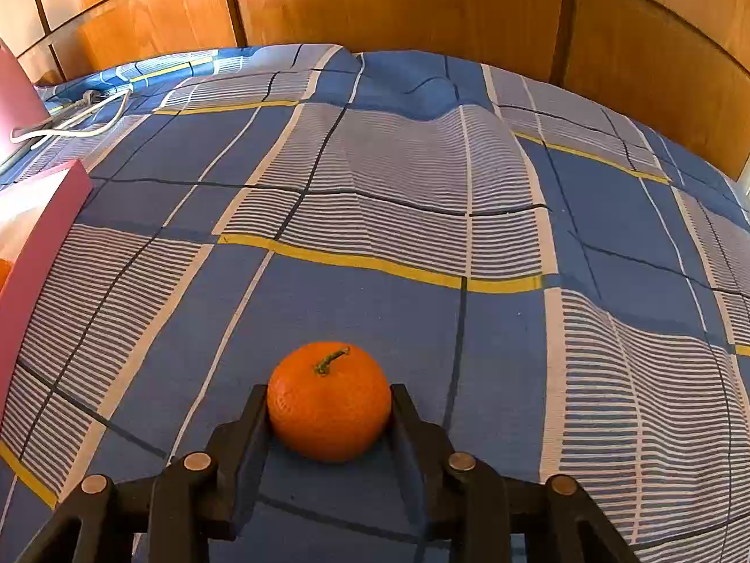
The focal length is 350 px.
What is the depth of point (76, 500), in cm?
5.6
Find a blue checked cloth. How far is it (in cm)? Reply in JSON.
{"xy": [573, 297], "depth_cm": 12.7}
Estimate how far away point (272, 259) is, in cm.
17.0
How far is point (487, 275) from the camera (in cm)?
15.2
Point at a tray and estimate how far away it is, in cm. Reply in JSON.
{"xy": [30, 216], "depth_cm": 22.2}
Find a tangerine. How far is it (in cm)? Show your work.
Position in the image: (327, 401)
Endpoints: (266, 401), (391, 401)
Span in the image = 391 - 266 = 125 px
Real span ≈ 3.9 cm
Depth = focal length * real span / span in the image = 350 * 3.9 / 125 = 10.9 cm
